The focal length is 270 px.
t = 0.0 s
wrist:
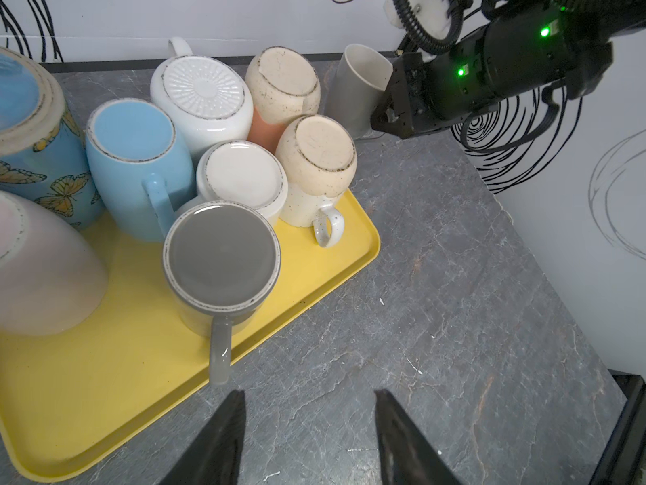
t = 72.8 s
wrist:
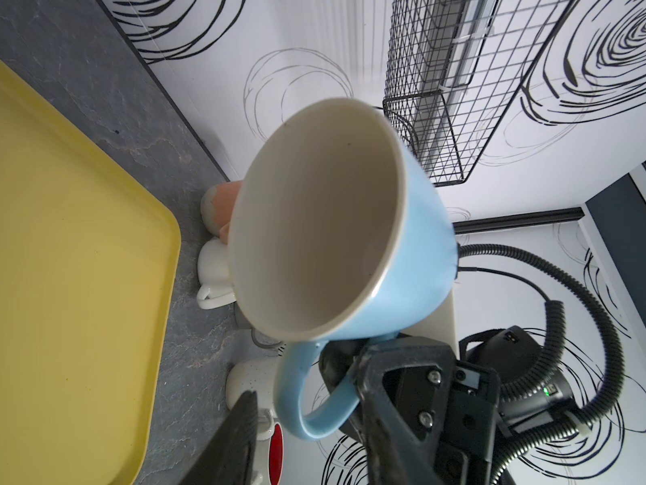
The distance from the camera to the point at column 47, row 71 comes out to 21.7 cm.
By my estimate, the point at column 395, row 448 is 6.6 cm from the camera.
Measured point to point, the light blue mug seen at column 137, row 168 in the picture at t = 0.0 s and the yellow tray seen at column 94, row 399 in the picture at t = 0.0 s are 17.6 cm apart.
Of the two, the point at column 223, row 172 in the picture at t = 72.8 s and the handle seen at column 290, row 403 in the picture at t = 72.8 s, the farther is the point at column 223, row 172 in the picture at t = 72.8 s.
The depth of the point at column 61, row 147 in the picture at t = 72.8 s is 21.6 cm.
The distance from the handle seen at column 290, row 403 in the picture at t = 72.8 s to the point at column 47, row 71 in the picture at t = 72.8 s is 31.2 cm.
